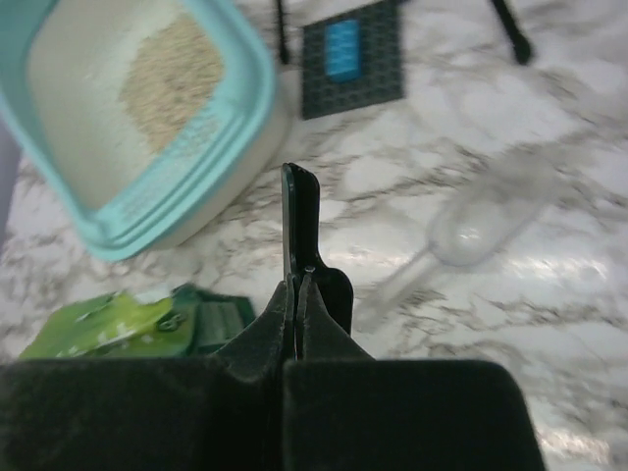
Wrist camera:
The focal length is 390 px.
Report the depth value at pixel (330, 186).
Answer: around 45.0cm
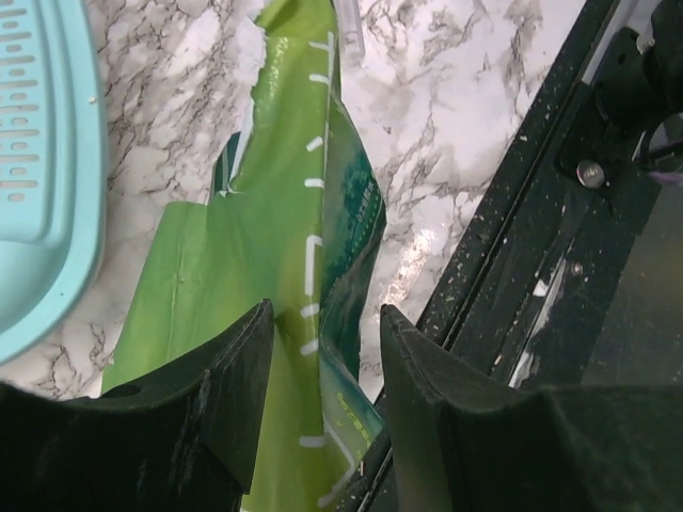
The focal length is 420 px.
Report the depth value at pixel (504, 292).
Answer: around 38.0cm
